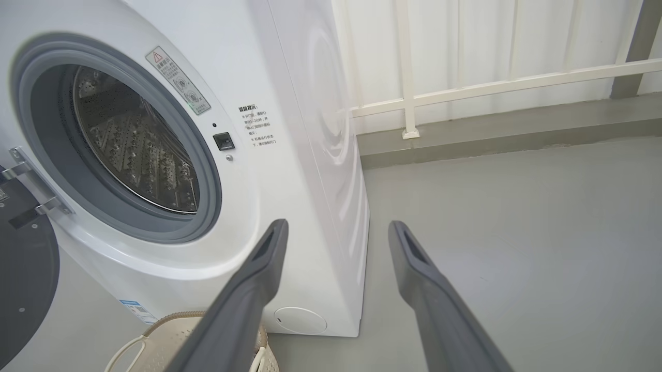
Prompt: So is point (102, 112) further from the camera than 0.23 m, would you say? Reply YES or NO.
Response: YES

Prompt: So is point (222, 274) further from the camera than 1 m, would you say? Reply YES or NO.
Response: NO

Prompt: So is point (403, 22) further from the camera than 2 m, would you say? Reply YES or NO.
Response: NO

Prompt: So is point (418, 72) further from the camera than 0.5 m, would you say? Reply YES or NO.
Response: YES

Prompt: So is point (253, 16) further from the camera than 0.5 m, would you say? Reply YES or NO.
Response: NO

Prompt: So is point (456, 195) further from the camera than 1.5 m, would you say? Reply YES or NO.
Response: NO

